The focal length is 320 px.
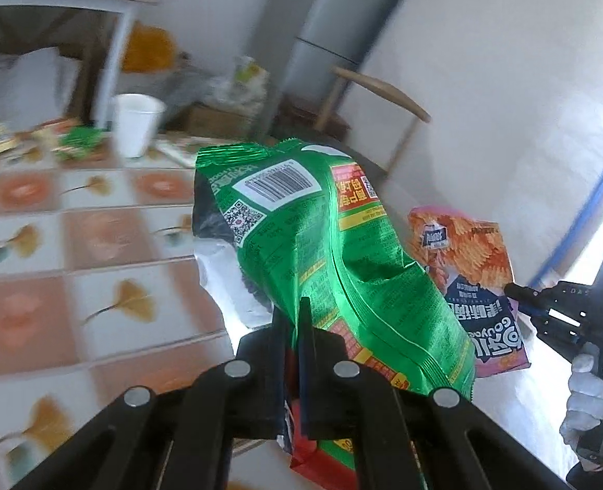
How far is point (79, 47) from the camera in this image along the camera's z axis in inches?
43.22

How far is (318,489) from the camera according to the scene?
0.595ft

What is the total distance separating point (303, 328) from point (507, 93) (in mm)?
1525

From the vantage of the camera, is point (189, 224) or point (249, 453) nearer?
point (249, 453)

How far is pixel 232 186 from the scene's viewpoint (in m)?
0.14

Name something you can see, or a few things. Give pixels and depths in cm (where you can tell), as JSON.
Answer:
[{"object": "white cup", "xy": [135, 124], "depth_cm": 39.4}, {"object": "grey fridge", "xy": [333, 17], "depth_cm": 152.4}, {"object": "leaning mattress", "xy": [510, 106], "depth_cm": 109.6}, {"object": "shelf table", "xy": [10, 1]}, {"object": "tiled table", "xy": [31, 273], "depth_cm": 21.0}, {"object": "green snack bag", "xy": [323, 257], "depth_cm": 14.1}]

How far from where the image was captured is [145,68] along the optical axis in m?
1.38

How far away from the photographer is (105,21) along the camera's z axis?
108.4 cm

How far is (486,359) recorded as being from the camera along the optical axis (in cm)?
26.5

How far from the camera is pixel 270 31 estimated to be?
1739 millimetres

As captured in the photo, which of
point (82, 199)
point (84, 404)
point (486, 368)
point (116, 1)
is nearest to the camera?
point (84, 404)

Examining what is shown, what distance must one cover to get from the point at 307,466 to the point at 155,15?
7.358 ft

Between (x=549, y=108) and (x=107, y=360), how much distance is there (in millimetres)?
1568

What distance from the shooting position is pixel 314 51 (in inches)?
64.70

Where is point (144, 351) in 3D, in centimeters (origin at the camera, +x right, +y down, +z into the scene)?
(-12.0, 8.4, 21.8)

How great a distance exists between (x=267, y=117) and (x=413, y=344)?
6.070ft

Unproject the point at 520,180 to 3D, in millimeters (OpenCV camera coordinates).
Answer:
(919, -255, 1096)

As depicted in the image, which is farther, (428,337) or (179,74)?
(179,74)
